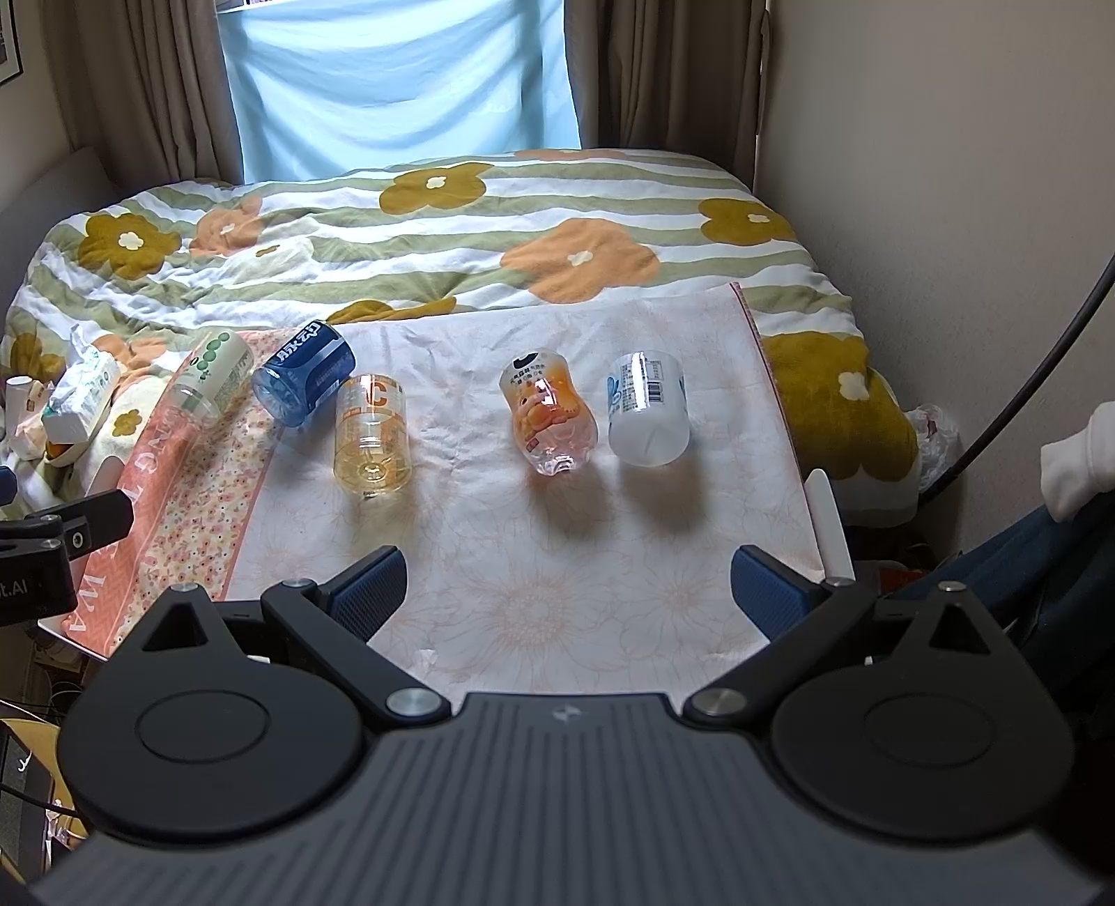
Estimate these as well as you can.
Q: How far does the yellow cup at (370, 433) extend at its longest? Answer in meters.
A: Approx. 0.096 meters
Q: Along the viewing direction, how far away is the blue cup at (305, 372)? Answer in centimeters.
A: Approx. 41.0 centimeters
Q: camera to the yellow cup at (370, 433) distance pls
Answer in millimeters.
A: Approx. 359 millimeters
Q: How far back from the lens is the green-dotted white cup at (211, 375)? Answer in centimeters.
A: Approx. 41.2 centimeters
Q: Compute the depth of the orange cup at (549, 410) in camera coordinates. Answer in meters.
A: Approx. 0.363 meters
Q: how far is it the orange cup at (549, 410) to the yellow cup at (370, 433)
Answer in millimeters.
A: Approx. 131 millimeters
